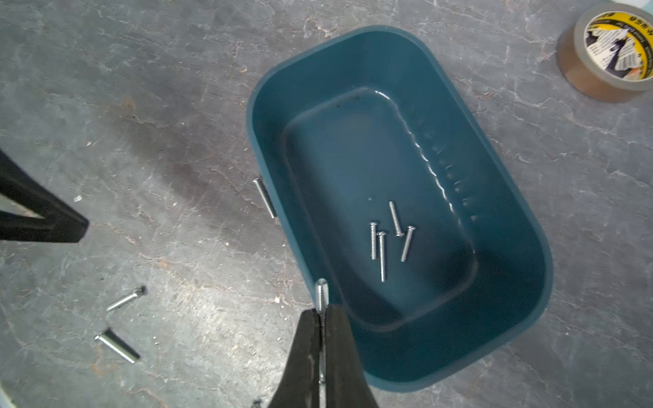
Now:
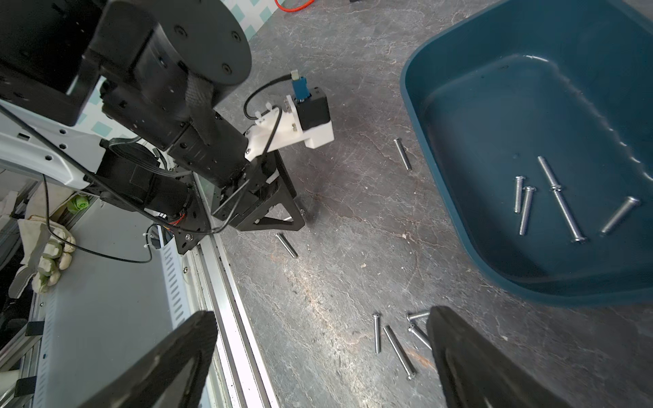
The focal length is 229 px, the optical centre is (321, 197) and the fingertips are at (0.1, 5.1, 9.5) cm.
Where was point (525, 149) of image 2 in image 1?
[378, 191]
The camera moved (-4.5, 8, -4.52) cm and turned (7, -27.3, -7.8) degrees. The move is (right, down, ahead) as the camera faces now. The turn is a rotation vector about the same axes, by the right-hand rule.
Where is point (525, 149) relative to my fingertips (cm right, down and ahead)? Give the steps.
Match in image 1: (378, 191)
Lens distortion: small
Without the rotation = (378, 191) rotated by (-7, 27.3, 7.8) degrees = (521, 241)
Disparity in y = 241 − 149 = 92 px
Pixels from centre = 241 − 197 = 44 px
Depth = (focal length × move down − pixels from centre × move ahead) ÷ disparity = (229 × 8 − 44 × (-4.52)) ÷ 92 = (1832 − (-198.88)) ÷ 92 = 2030.88 ÷ 92 = 22.1 cm
Right of the camera ≈ 19.8 cm
Down from the camera ≈ -4.3 cm
Offset = (right, down, depth) − fingertips = (19.8, -4.3, 22.1) − (0.1, 5.1, 9.5) = (19.7, -9.4, 12.6) cm
Would closing now pinch that exact spot? no
